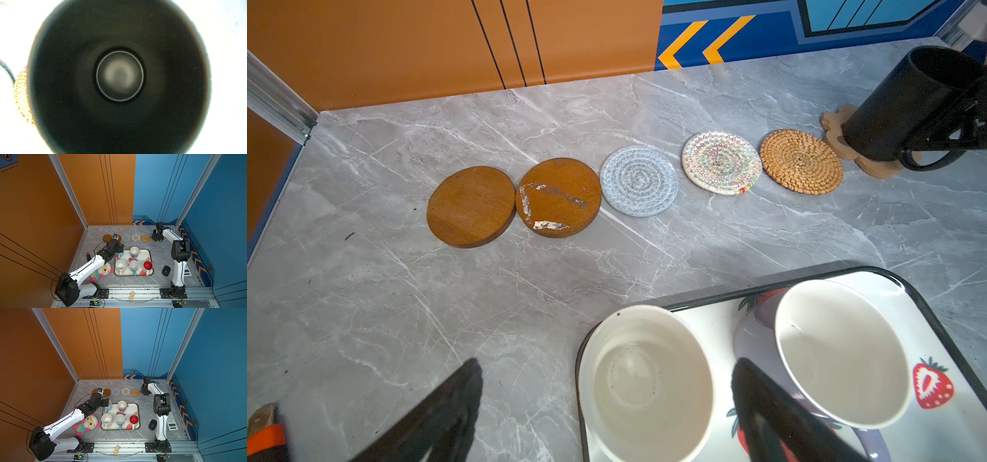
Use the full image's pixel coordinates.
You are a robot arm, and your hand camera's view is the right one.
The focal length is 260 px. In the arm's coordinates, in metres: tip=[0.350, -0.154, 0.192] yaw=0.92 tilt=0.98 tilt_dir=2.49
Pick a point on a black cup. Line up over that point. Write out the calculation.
Black cup: pixel (903, 104)
Going straight down, the gripper lands at: (605, 380)
Gap right in the image ≈ 0.346 m
Gap up in the image ≈ 0.257 m
Image right, in the arm's axes = (cos(yaw), sin(yaw)) = (cos(0.92), sin(0.92)) = (0.606, 0.796)
Image up, in the arm's axes = (-sin(yaw), cos(yaw)) = (-0.796, 0.606)
Move = gap right × image right + gap up × image up = 0.346 × (0.606, 0.796) + 0.257 × (-0.796, 0.606) = (0.005, 0.431) m
New position = tip + move = (0.350, -0.154) + (0.005, 0.431) = (0.355, 0.277) m
Length of the move = √(0.005² + 0.431²) = 0.431 m
Lined up before the move (within 0.02 m)? 0.431 ≥ 0.02, so no
